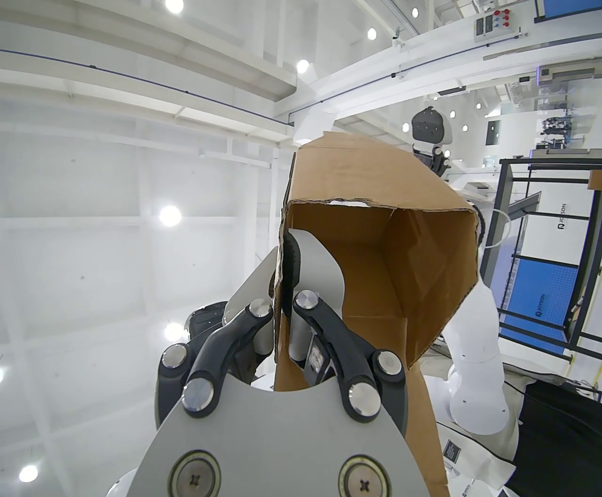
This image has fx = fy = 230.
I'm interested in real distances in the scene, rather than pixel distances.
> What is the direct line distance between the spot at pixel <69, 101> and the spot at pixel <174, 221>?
2.40 meters
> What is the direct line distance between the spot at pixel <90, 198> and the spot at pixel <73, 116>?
1.29 meters
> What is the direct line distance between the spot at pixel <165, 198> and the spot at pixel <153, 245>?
0.93 meters
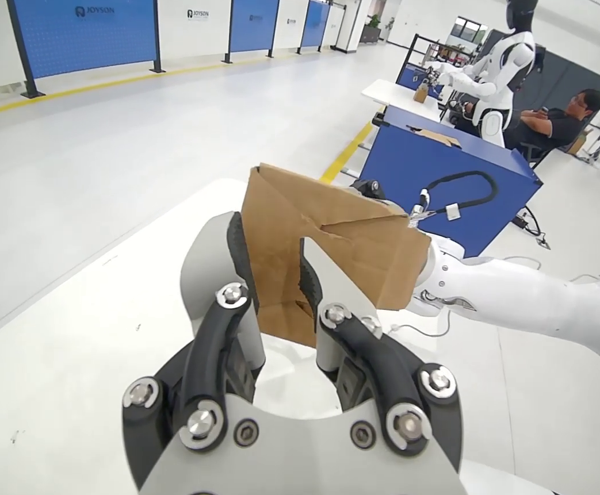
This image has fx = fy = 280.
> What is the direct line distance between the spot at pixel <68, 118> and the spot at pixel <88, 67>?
0.87 meters
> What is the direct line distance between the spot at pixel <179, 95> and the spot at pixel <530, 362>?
3.58 meters
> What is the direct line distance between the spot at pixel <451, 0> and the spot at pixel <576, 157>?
4.44 meters
